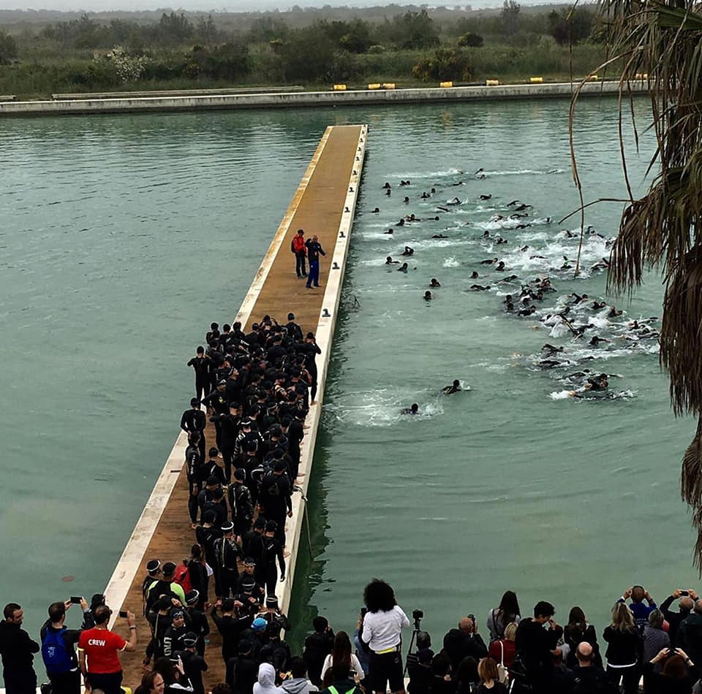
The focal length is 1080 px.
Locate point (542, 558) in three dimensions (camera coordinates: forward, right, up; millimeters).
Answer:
(15109, 2695, -2973)

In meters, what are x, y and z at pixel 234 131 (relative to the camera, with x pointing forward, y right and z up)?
(61.47, -6.66, 12.34)

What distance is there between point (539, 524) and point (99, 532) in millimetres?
6756

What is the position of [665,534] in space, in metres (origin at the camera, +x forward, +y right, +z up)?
(15.76, 4.61, -2.75)

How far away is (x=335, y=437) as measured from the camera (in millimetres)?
19234

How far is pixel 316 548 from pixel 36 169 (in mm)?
39046

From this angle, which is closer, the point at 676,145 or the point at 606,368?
the point at 676,145

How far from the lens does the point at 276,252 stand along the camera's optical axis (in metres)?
29.6

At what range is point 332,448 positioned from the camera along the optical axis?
61.8 feet

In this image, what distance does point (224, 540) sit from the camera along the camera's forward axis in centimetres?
1120

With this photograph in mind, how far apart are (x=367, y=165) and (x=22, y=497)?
32.1 metres

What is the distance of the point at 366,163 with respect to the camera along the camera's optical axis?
4816 cm

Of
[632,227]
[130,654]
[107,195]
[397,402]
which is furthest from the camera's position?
[107,195]

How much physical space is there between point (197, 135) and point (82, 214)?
20.9 m

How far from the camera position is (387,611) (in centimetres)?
907

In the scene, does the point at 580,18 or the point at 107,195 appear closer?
the point at 107,195

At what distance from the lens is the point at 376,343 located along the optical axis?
2430cm

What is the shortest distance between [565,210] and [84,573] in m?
25.3

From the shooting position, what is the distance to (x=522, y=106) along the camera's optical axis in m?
66.3

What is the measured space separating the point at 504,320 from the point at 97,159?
33054 millimetres

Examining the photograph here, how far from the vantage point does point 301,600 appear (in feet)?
46.9

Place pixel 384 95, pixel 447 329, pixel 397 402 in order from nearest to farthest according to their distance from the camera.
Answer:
pixel 397 402, pixel 447 329, pixel 384 95

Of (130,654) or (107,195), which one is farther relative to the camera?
(107,195)
